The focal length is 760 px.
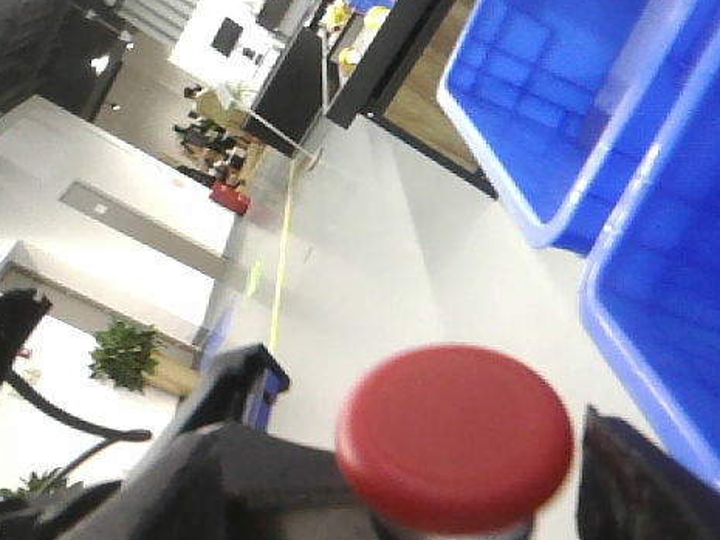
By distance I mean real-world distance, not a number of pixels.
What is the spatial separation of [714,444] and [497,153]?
346mm

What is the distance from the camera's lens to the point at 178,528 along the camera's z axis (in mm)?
96

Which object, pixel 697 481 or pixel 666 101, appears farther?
pixel 666 101

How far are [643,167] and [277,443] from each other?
0.256 meters

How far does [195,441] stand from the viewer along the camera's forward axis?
10.7cm

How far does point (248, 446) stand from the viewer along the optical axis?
0.138 m

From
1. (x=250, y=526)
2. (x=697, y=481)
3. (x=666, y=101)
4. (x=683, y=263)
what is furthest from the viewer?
(x=666, y=101)

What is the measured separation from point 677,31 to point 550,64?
40.4cm

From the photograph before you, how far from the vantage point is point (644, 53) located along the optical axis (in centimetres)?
69.9

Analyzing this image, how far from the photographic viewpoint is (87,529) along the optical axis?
89 millimetres

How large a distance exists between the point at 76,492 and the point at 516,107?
683 millimetres

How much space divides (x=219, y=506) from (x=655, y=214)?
277 millimetres

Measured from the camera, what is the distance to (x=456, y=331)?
246.1 centimetres

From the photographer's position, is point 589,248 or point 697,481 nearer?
point 697,481

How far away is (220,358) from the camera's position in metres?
0.229

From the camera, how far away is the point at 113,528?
0.287ft

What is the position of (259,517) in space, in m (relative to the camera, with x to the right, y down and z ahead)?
(-0.017, 0.042, 0.130)

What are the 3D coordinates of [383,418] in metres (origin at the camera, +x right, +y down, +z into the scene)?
(0.003, 0.022, 0.111)

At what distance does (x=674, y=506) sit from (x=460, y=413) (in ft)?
0.109

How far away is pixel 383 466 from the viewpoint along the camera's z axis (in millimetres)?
105

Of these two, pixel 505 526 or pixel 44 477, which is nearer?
pixel 505 526

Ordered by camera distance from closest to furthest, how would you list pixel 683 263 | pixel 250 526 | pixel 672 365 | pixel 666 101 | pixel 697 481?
pixel 697 481, pixel 250 526, pixel 672 365, pixel 683 263, pixel 666 101

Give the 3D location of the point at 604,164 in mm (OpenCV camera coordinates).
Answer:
(126, -54, 387)
